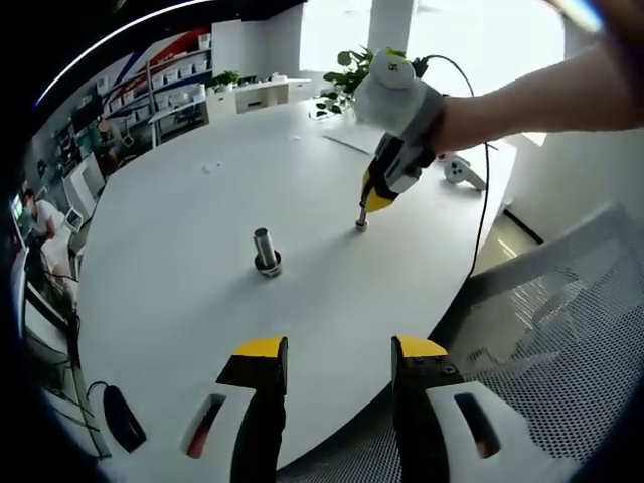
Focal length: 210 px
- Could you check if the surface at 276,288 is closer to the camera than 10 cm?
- no
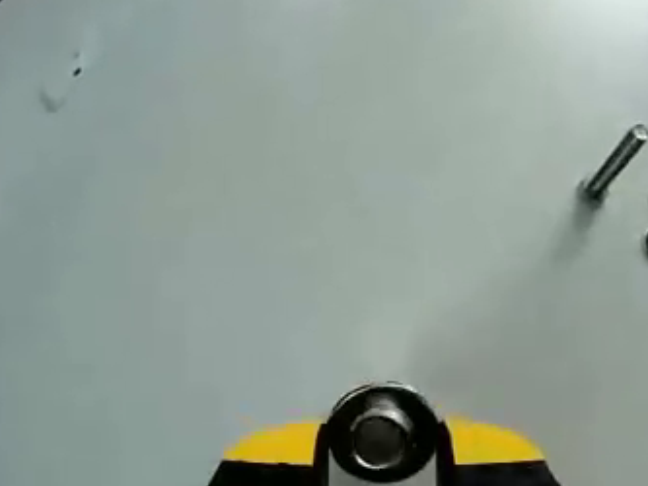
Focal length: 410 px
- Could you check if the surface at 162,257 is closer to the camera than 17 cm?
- no
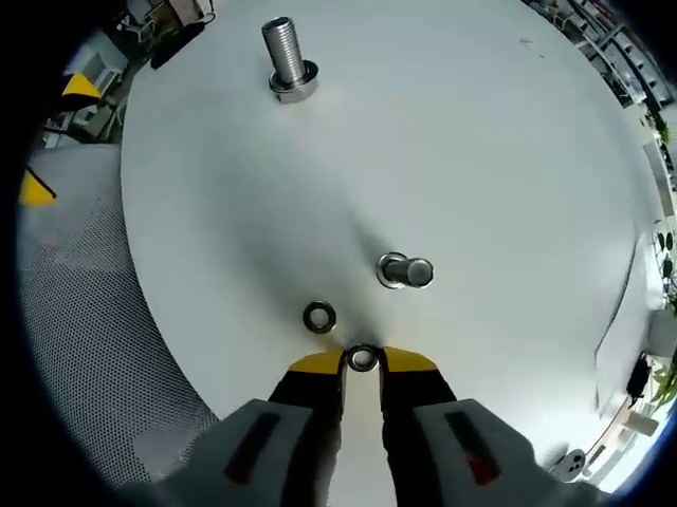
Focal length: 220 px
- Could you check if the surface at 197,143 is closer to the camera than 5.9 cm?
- no
